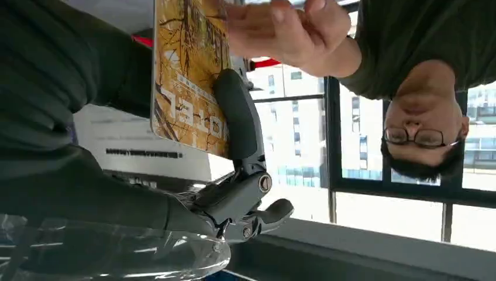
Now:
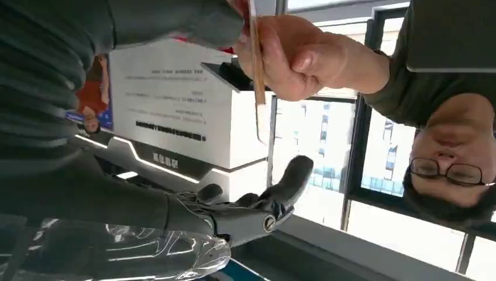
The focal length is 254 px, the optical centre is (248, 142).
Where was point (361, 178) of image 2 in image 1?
[340, 169]
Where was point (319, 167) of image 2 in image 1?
[298, 168]
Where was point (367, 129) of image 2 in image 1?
[338, 121]
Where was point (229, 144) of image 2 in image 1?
[207, 157]
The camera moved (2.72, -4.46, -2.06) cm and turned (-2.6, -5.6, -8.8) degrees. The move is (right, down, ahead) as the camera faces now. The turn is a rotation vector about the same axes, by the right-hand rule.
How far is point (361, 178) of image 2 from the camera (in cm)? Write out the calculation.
Match in image 1: (340, 169)
Lens distortion: small
Without the rotation = (340, 169) rotated by (2.6, 5.6, 8.8) degrees = (364, 174)
Shift in y = 174 - 178 = -4 px, too small to triangulate
Depth ≈ 322.5 cm
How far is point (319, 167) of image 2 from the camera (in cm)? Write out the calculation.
Match in image 1: (298, 168)
Lens distortion: small
Without the rotation = (298, 168) rotated by (2.6, 5.6, 8.8) degrees = (320, 166)
Shift in x = 320 - 319 = 1 px, too small to triangulate
Depth ≈ 359.4 cm
